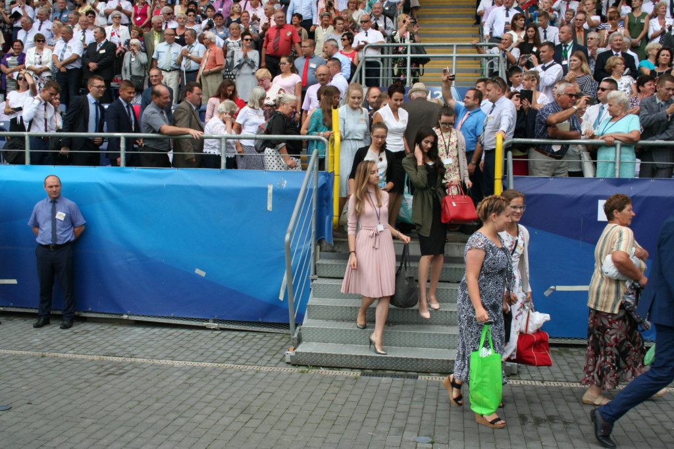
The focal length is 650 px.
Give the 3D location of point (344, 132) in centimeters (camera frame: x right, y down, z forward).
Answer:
(9, -111, 779)

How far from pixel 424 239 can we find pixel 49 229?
4762 mm

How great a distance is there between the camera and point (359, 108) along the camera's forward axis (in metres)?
7.87

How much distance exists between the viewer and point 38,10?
1555cm

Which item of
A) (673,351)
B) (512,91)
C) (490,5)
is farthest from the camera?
(490,5)

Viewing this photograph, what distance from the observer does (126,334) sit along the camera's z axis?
8.02m

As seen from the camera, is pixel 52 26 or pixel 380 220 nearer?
pixel 380 220

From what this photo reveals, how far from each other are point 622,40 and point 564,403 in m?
7.74

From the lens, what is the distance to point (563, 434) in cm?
520

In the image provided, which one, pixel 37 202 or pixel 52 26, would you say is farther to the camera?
pixel 52 26

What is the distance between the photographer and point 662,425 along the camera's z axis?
5.35 meters

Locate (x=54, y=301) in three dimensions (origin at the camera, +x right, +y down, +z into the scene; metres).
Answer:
(-3.80, 1.04, 8.68)

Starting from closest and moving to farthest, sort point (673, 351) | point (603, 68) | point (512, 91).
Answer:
point (673, 351), point (512, 91), point (603, 68)

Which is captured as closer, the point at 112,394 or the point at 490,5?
the point at 112,394

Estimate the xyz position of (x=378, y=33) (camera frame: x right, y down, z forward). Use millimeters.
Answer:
(800, -3646, 12367)

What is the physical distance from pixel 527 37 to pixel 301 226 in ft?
21.6

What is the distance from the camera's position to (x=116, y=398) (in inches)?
234

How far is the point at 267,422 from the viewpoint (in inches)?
213

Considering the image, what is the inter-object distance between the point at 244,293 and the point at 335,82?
4.30 meters

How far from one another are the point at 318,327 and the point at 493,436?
2402mm

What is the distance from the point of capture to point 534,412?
5648 mm

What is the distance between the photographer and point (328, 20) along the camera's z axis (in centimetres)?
1320

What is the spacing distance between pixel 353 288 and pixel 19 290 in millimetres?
4993
